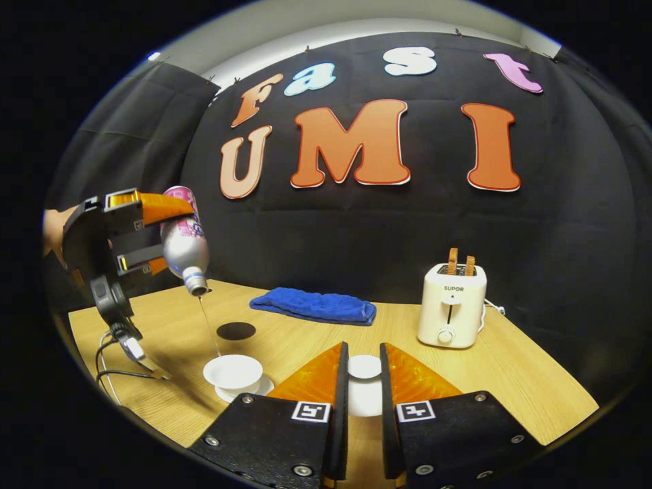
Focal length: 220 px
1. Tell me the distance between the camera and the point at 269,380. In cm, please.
Estimated at 27.8 centimetres.
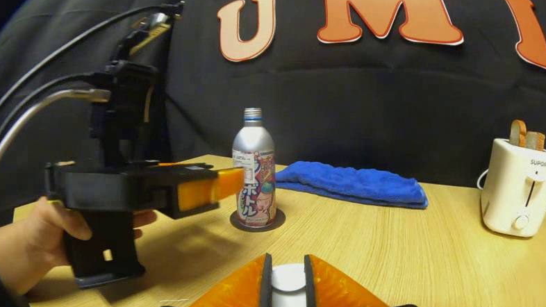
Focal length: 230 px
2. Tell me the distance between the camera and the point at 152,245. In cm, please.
Estimated at 31.5 centimetres.
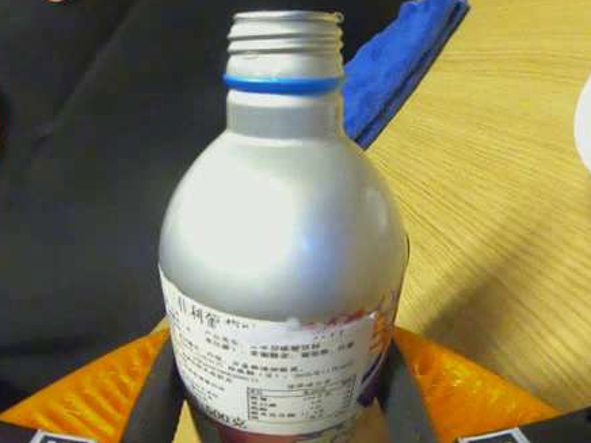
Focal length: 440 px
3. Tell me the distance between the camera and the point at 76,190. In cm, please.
Estimated at 46.6 centimetres.
